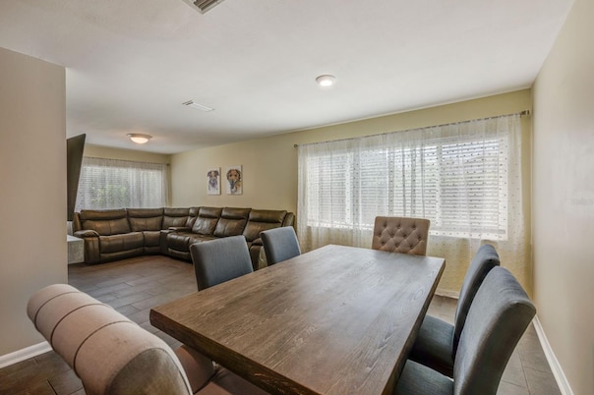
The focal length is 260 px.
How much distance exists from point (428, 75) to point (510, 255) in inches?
82.6

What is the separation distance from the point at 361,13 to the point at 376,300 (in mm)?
1674

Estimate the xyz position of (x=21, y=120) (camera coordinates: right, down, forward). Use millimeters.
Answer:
(-2086, -582, 1923)

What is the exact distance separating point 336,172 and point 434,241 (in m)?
1.64

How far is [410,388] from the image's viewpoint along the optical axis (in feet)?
3.35

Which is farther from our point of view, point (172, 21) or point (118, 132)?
point (118, 132)

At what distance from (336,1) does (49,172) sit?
97.3 inches

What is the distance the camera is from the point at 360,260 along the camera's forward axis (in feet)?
6.76

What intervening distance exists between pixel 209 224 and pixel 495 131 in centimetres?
500

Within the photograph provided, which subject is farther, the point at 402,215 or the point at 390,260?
the point at 402,215

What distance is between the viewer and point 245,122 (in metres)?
3.98

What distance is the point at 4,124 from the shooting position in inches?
72.6

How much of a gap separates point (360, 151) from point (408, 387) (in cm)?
317

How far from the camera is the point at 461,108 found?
313 centimetres

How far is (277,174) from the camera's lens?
489 centimetres

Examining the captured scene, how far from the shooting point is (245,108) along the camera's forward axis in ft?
11.0

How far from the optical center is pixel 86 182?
546 centimetres

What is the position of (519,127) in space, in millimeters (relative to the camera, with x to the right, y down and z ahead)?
(2343, -737, 2803)

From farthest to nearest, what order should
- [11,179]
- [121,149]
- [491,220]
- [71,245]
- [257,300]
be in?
1. [121,149]
2. [71,245]
3. [491,220]
4. [11,179]
5. [257,300]

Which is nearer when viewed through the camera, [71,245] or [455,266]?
[455,266]

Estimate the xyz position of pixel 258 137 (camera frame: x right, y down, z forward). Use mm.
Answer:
(-761, -1173, 5062)

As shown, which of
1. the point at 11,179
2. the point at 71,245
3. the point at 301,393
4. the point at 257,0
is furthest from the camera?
the point at 71,245

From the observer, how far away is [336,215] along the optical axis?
4051 mm
